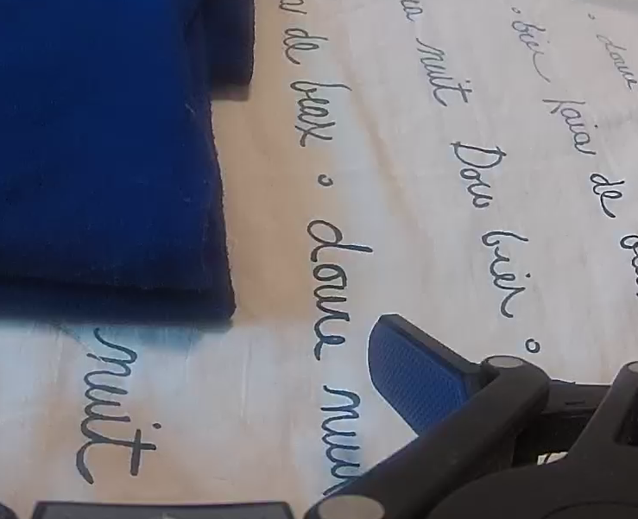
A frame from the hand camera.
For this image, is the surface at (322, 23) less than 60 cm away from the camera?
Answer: yes
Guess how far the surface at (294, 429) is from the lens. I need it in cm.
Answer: about 17.9 cm
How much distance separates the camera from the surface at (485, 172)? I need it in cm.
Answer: about 25.6 cm
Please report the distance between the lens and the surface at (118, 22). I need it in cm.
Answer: about 20.8 cm
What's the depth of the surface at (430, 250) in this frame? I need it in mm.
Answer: about 227 mm
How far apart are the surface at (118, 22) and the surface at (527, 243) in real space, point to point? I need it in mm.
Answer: about 171 mm
